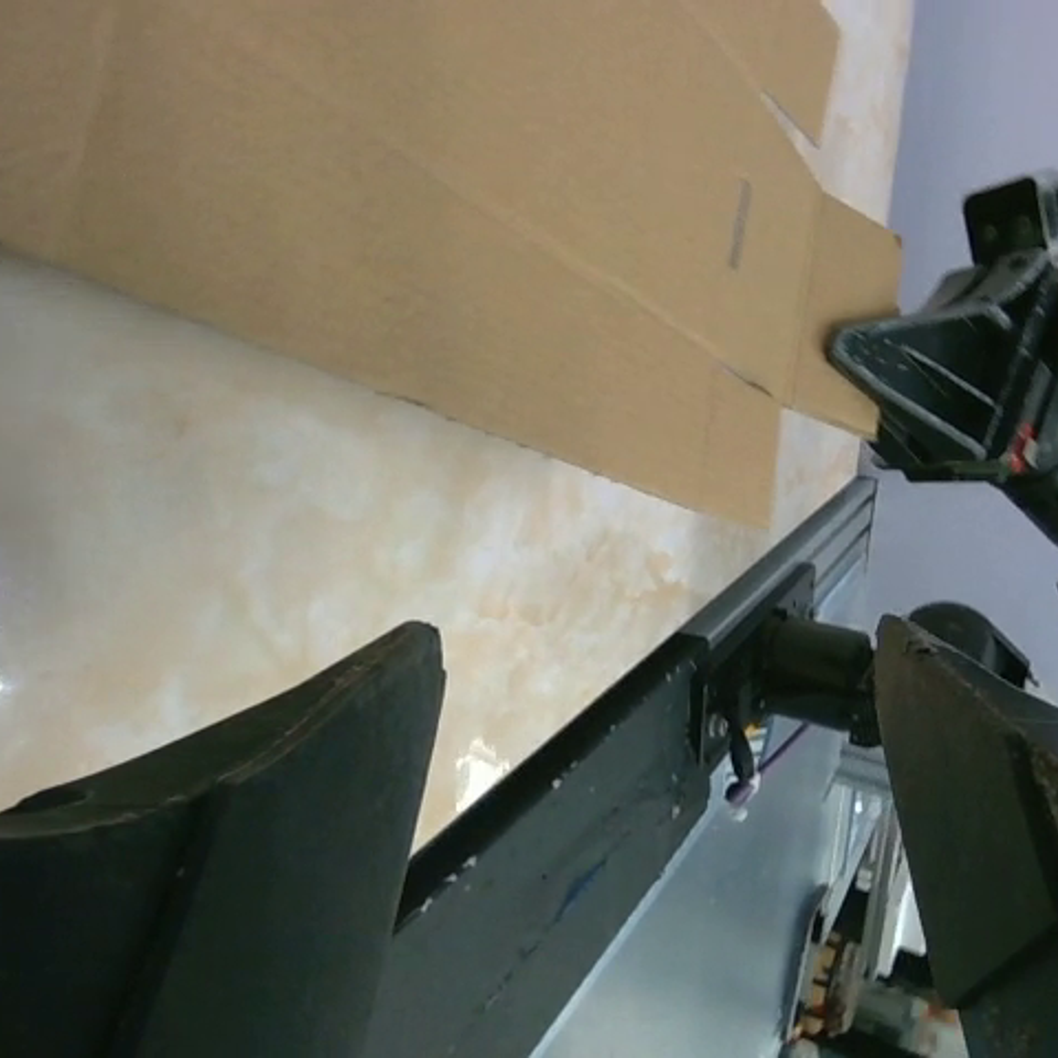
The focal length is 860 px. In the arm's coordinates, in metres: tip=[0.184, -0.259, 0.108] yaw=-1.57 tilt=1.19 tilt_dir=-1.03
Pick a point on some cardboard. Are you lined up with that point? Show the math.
Cardboard: at (536, 219)
Going straight down, the gripper lands at: (252, 549)
Error right in the picture ≈ 0.061 m
Error up in the picture ≈ 0.067 m
Picture right, in the arm's axes = (cos(yaw), sin(yaw)) = (cos(-1.57), sin(-1.57)) = (0.001, -1.000)
Picture up, in the arm's axes = (-sin(yaw), cos(yaw)) = (1.000, 0.001)
Move = error right * picture right + error up * picture up = 0.061 * (0.001, -1.000) + 0.067 * (1.000, 0.001) = (0.067, -0.061) m
New position = tip + move = (0.184, -0.259) + (0.067, -0.061) = (0.251, -0.320) m
Length of the move = sqrt(0.067^2 + (-0.061)^2) = 0.091 m
Lined up (within 0.02 m)? 0.091 >= 0.02, so no
